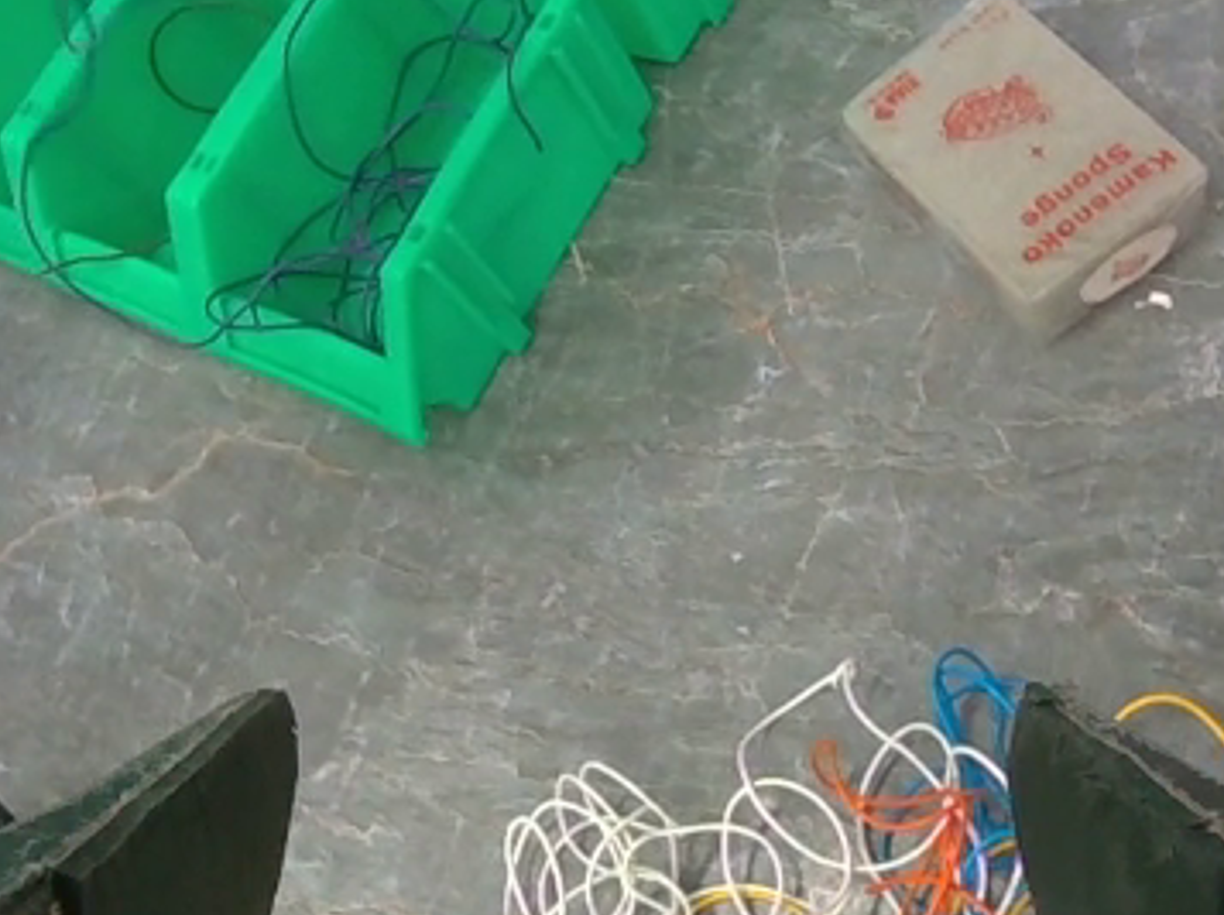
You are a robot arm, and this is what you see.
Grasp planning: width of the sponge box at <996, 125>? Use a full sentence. The sponge box at <996, 125> is roughly 6.8 centimeters across.
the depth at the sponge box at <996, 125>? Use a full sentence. The sponge box at <996, 125> appears at a camera distance of 43.2 centimeters.
